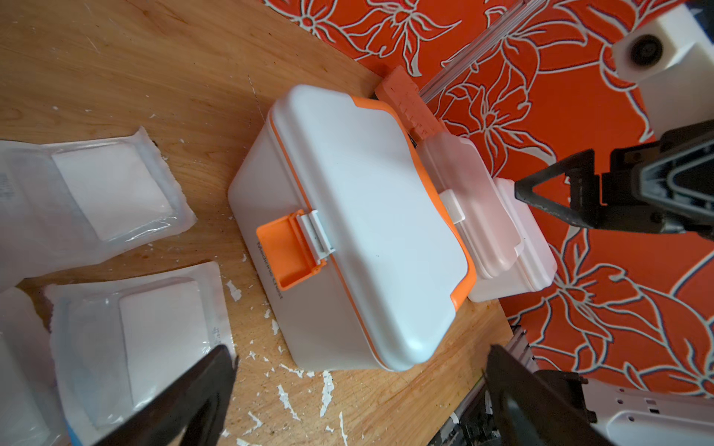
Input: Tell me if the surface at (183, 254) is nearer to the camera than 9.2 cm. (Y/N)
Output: N
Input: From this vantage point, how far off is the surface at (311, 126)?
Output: 18.1 cm
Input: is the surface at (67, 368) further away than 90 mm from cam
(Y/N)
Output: Y
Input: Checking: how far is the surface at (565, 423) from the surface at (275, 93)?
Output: 43.9 cm
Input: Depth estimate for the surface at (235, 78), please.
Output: 34.7 cm
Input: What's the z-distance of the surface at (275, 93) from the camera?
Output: 38.9 cm
